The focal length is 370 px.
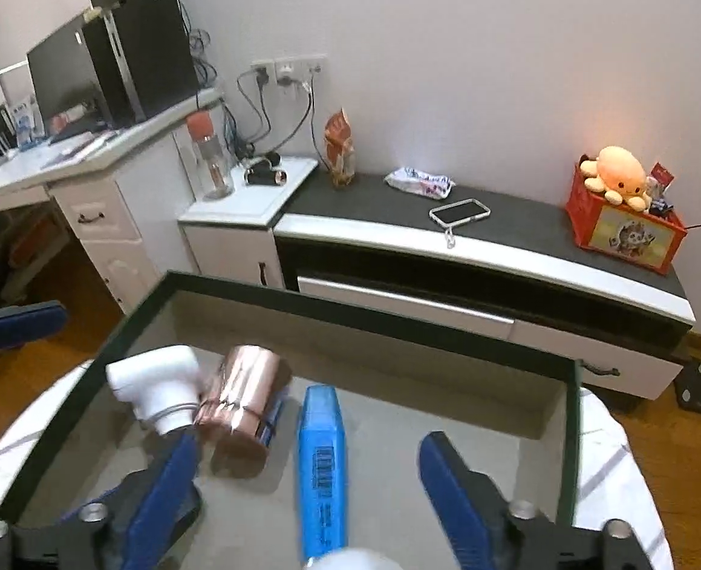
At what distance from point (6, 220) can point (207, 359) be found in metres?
2.182

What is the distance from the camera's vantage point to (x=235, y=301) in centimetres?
24.5

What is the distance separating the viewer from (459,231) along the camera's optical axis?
910mm

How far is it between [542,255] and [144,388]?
89.6 cm

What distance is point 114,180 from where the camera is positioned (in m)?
0.746

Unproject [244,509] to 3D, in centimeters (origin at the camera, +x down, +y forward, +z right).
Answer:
(12.5, 17.5, -5.7)

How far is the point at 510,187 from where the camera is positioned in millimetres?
1056

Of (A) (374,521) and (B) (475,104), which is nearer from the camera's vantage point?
(A) (374,521)

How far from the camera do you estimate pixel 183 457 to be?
9.5 cm

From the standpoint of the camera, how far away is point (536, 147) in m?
0.945

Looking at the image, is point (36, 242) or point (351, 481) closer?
point (351, 481)

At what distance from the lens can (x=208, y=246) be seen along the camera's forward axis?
104.2 cm

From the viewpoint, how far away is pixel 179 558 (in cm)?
15.0

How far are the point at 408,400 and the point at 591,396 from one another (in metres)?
0.149

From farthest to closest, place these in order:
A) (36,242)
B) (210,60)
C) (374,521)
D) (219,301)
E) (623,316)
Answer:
(36,242)
(210,60)
(623,316)
(219,301)
(374,521)

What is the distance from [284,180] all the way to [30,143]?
4.913 ft

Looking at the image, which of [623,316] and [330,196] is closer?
[623,316]

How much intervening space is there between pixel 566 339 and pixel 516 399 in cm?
77.8

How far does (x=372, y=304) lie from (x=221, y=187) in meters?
0.552

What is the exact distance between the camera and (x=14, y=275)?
1.454 meters

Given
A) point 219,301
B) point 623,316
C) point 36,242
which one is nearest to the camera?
point 219,301

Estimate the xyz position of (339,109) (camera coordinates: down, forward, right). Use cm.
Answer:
(-54.0, 105.3, -2.1)

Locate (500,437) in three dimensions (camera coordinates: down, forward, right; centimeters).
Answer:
(8.9, 20.3, 9.5)
